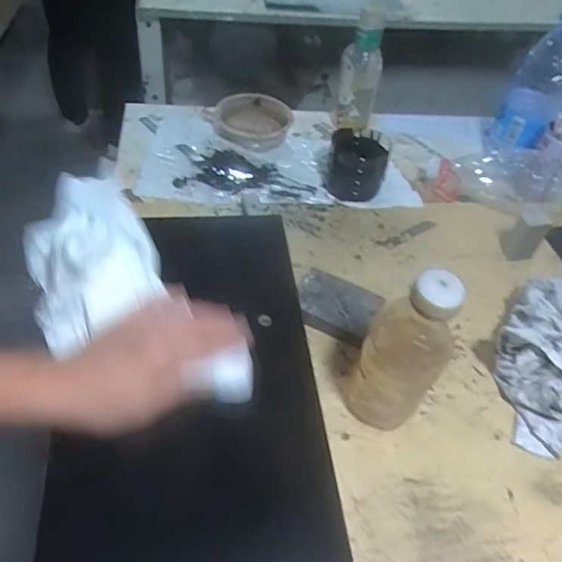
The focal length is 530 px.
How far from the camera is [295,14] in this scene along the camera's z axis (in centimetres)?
119.7

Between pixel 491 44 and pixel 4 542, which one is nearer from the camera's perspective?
pixel 4 542

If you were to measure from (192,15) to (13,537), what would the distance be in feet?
4.365

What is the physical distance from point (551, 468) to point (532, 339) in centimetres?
13.3

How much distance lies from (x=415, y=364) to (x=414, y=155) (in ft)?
1.864

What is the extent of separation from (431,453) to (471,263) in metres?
0.298

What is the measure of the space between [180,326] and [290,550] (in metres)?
0.212

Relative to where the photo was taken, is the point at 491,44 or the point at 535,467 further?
the point at 491,44

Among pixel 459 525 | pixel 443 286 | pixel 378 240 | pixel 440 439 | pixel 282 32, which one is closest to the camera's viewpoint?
pixel 443 286

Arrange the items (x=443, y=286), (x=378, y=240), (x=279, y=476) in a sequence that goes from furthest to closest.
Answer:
(x=378, y=240)
(x=279, y=476)
(x=443, y=286)

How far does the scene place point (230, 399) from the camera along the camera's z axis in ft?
1.409

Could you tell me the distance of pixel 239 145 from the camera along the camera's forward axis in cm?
85.3

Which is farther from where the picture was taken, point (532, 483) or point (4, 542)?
point (4, 542)

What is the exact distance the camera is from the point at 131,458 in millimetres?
414

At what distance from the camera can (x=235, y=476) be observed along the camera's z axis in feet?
1.461

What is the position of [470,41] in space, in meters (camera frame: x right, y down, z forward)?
(0.604, -0.764, 1.693)

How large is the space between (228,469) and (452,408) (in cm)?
27.0

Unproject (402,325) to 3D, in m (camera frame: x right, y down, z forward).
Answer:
(0.104, 0.038, 0.453)

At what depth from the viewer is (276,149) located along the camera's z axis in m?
0.858

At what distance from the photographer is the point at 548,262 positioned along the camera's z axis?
0.739 m

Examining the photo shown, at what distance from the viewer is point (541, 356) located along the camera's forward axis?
573 mm

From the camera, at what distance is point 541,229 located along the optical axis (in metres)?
0.705

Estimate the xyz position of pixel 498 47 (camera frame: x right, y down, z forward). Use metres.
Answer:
(0.711, -0.765, 1.736)
